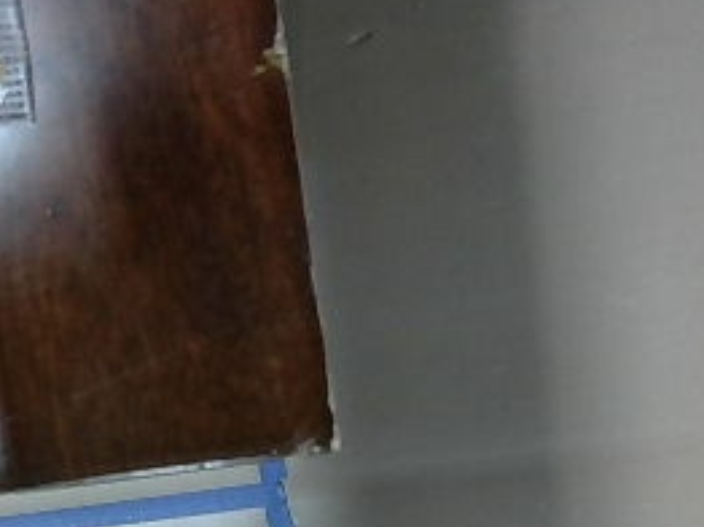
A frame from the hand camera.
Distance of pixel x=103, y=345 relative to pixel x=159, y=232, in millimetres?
24 millimetres.
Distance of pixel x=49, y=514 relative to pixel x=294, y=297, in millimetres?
276 millimetres.
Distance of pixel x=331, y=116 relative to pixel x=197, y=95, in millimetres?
212 millimetres.
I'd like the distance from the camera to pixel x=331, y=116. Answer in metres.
0.420 metres.
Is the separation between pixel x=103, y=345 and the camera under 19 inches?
Yes.
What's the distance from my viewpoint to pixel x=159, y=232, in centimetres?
21.8 centimetres.
